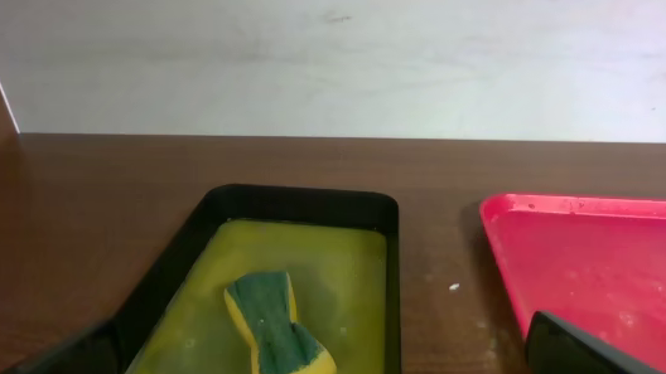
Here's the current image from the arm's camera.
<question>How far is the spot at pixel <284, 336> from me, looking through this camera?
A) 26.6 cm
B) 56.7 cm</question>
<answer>A)</answer>
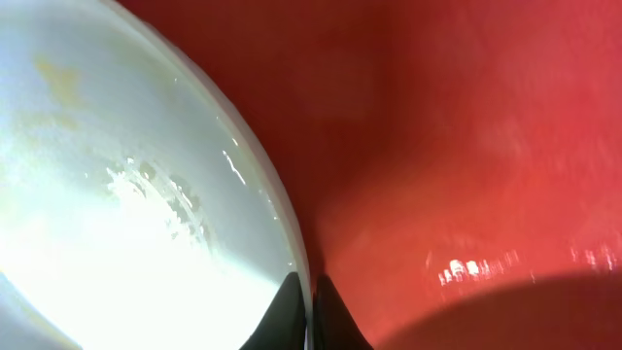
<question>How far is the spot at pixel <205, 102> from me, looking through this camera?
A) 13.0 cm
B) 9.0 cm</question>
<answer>B)</answer>
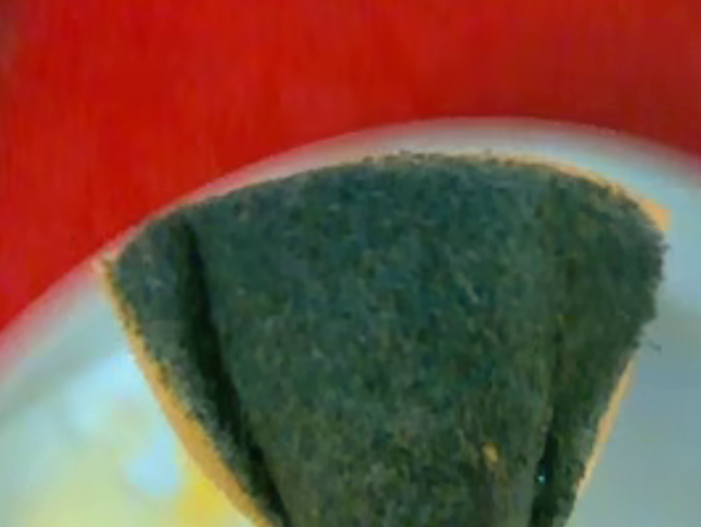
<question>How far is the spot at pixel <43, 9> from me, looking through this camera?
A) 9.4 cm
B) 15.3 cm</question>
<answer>B)</answer>
